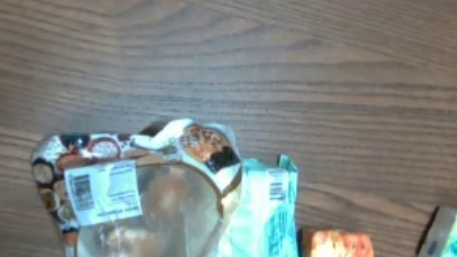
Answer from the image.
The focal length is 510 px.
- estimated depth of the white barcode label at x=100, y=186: 34 cm
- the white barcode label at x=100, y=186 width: 5 cm
